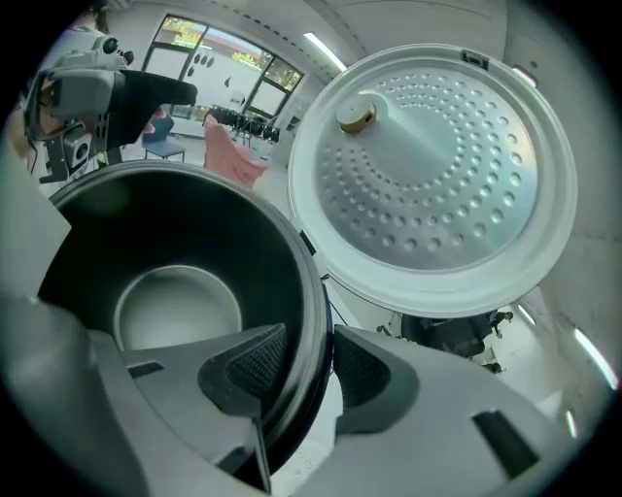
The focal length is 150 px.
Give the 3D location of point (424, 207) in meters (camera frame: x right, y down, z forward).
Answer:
(0.083, -0.034, 0.090)

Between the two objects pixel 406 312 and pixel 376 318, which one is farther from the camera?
pixel 376 318

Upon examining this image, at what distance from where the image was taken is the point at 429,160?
82 millimetres

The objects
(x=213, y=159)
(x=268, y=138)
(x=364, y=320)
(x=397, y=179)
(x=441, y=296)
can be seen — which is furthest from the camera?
(x=268, y=138)

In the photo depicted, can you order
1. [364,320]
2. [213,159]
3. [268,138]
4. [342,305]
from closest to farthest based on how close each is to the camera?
[342,305] → [213,159] → [364,320] → [268,138]

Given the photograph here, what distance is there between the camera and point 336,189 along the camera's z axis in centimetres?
14.1

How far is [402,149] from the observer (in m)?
0.095

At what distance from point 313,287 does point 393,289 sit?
0.061 meters

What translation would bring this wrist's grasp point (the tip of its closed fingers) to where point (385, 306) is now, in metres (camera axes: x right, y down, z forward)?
(0.061, -0.014, -0.010)

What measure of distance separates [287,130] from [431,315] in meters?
4.386

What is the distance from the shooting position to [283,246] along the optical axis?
0.422 ft

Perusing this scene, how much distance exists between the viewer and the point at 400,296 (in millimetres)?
92

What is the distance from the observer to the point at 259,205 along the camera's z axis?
5.38 inches

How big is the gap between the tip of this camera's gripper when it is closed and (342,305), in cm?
38.0

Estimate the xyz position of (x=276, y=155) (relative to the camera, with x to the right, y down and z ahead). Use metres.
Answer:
(-0.914, -2.565, 3.384)

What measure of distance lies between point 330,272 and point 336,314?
33.8 centimetres

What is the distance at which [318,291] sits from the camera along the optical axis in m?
0.116

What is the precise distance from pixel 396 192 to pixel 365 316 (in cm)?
190.2

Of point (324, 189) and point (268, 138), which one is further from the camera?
point (268, 138)

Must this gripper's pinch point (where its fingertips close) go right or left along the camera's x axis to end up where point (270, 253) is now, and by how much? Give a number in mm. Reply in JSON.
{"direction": "left", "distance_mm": 32}

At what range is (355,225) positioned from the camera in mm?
129

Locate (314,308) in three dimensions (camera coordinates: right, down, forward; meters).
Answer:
(0.002, 0.042, 0.107)

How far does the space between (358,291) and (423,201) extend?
0.085 meters

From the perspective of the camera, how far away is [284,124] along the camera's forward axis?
293.9 cm

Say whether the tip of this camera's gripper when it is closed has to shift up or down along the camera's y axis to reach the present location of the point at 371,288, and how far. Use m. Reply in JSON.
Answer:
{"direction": "up", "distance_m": 0.026}

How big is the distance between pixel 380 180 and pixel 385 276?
0.081m

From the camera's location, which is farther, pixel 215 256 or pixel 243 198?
pixel 215 256
